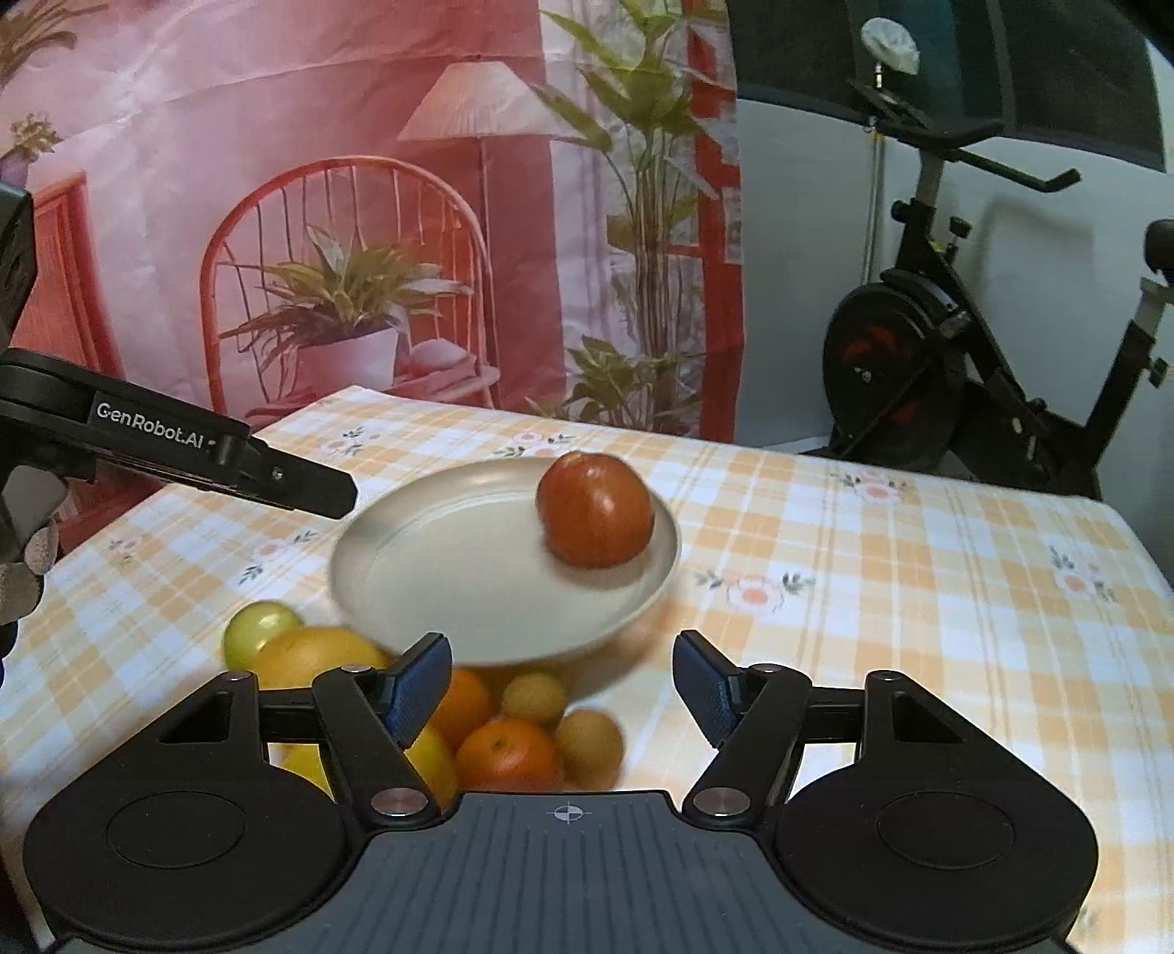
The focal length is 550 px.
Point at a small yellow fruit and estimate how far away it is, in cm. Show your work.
Position in the image: (536, 697)
Opposite edges: (505, 688), (566, 705)
Apparent size = sqrt((566 - 505)^2 + (705 - 688)^2) = 63 px
True size ≈ 2.5 cm
Depth = focal length * true size / apparent size = 550 * 2.5 / 63 = 21.8 cm
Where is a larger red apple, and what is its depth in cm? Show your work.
Position in the image: (596, 518)
Opposite edges: (584, 453), (607, 567)
Apparent size = sqrt((607 - 584)^2 + (567 - 453)^2) = 116 px
True size ≈ 6.3 cm
Depth = focal length * true size / apparent size = 550 * 6.3 / 116 = 29.9 cm
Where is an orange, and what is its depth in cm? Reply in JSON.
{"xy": [507, 753], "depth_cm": 17.7}
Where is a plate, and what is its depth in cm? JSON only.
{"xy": [450, 555], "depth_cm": 32.7}
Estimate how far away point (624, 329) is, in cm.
87.2
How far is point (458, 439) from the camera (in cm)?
48.8
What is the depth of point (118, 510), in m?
0.58
